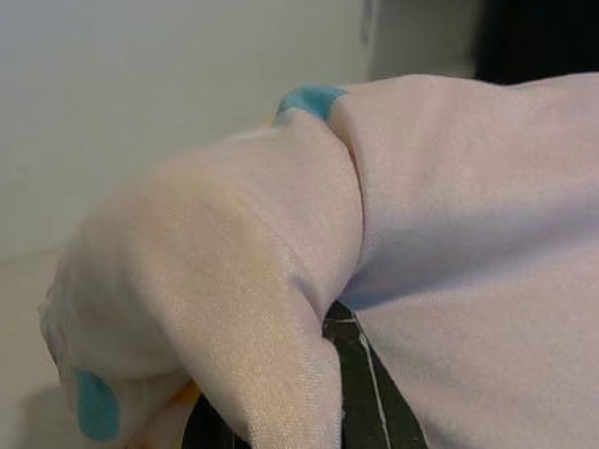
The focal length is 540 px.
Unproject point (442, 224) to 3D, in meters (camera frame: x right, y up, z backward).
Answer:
(0.028, 0.000, -0.111)

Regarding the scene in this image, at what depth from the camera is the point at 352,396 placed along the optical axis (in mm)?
73

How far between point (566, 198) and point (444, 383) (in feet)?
0.172

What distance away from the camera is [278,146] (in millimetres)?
115

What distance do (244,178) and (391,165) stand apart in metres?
0.034

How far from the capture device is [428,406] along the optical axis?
0.094 m

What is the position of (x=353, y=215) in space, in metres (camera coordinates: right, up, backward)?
(0.010, 0.002, -0.103)

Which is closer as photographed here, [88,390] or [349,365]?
[349,365]

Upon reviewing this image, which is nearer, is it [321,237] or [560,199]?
[321,237]

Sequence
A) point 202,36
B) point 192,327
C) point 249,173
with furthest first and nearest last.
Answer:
1. point 202,36
2. point 249,173
3. point 192,327

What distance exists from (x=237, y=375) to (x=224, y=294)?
12 mm

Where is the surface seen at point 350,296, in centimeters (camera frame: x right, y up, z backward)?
(1.0, -1.5, -11.1)

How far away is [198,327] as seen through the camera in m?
0.073

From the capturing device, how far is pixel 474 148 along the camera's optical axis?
125 millimetres

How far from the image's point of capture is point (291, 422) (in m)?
0.065

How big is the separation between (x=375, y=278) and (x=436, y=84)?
5.8 cm

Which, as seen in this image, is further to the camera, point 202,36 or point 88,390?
point 202,36

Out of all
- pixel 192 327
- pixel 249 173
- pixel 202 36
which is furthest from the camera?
pixel 202 36

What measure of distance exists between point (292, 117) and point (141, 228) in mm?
54

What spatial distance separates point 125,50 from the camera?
892 millimetres

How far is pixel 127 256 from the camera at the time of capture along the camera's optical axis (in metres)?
0.087

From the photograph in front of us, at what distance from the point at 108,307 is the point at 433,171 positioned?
71 millimetres

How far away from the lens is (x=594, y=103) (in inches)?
5.57
